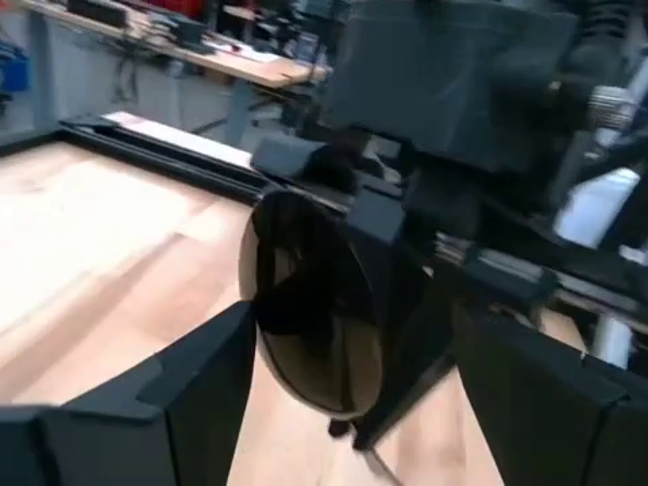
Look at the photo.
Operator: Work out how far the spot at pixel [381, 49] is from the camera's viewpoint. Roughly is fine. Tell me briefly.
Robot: 10 centimetres.
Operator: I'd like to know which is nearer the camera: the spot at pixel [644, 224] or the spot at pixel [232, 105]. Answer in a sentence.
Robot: The closer one is the spot at pixel [644, 224].
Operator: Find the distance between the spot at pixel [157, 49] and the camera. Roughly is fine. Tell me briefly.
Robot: Roughly 171 centimetres.
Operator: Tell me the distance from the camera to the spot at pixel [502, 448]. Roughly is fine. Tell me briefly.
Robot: About 8 centimetres.
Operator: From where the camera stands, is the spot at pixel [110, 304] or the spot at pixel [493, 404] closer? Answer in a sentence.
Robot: It looks like the spot at pixel [493, 404] is nearer.
